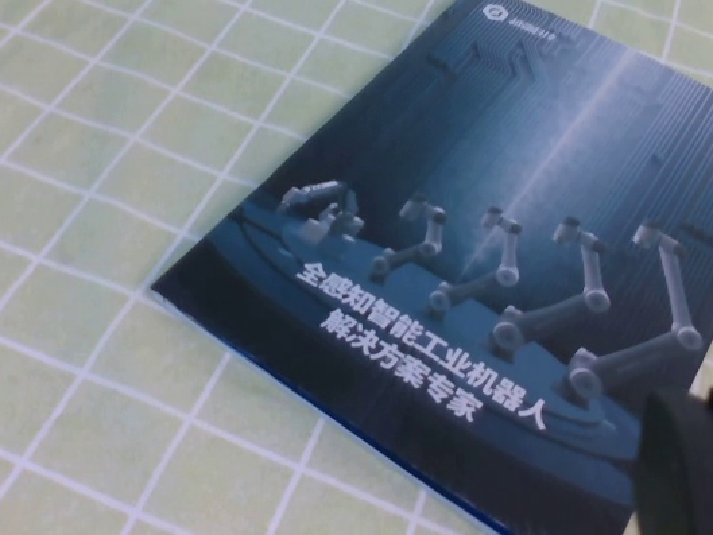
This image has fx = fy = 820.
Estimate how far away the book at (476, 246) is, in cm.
40.3
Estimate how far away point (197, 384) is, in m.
0.351
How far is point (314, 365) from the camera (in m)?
0.359
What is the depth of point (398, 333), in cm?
37.3
